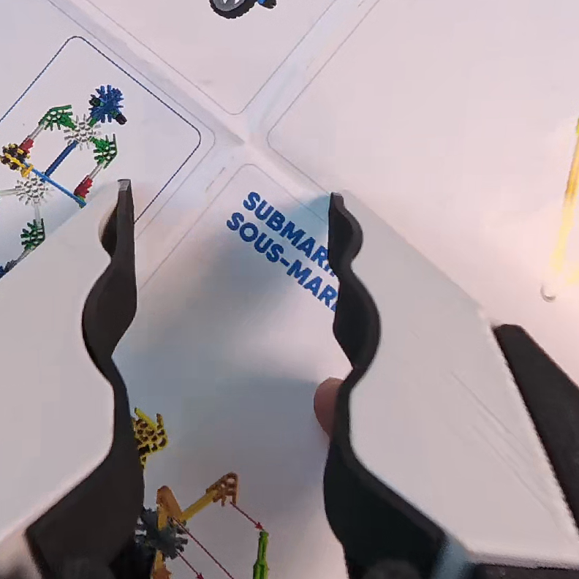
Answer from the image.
Q1. Tell me the distance between the camera and the sheet at [408, 26]. [meters]
A1. 0.160

Q2. Tell me the distance between the camera and pixel [468, 256]. [meters]
A2. 0.159

Q3. Tell me the distance between the camera and pixel [558, 420]. [meters]
A3. 0.082

Q4. Tell me the distance between the camera and pixel [472, 4]. [meters]
A4. 0.162

Q5. Tell me the distance between the camera and pixel [176, 349]. [meters]
A5. 0.150

Q6. Tell me the distance between the camera and pixel [534, 405]. [meters]
A6. 0.084

Q7. How far into the scene is pixel [154, 211], counting from the camera, in meters?
A7. 0.151

